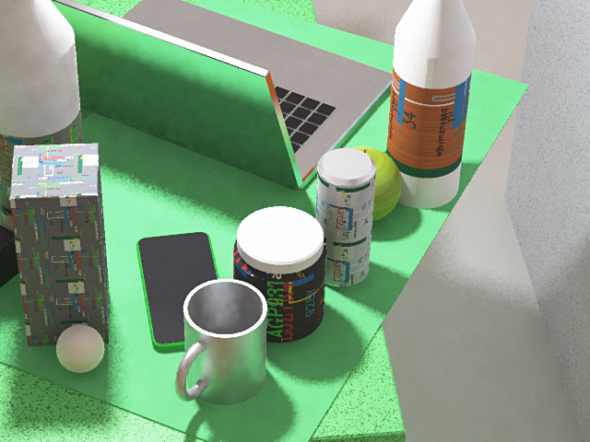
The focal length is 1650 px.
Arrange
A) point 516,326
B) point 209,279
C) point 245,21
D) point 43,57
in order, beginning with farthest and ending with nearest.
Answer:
point 516,326, point 245,21, point 209,279, point 43,57

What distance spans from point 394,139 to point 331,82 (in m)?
0.192

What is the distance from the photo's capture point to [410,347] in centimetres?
234.3

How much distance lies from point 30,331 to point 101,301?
7.4cm

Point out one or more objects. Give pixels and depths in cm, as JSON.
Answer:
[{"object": "laptop", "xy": [220, 87], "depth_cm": 155.3}, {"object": "jar", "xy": [284, 269], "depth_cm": 144.3}]

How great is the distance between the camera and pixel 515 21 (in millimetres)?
2959

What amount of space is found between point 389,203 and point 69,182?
35.2cm

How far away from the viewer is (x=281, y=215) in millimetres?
1485

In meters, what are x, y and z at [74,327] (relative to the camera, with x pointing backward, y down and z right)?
(-1.459, 0.094, -0.196)

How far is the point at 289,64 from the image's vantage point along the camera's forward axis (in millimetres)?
1810

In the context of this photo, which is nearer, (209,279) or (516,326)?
(209,279)

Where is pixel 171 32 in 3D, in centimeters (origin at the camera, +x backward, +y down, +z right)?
(-185.1, -21.2, -13.9)

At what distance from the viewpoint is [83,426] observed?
1.429 metres

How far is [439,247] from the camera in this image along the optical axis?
250.4 cm

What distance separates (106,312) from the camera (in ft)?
4.845

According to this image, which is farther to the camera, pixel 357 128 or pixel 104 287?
pixel 357 128

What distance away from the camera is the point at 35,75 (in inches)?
56.43

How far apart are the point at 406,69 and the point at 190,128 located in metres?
0.245
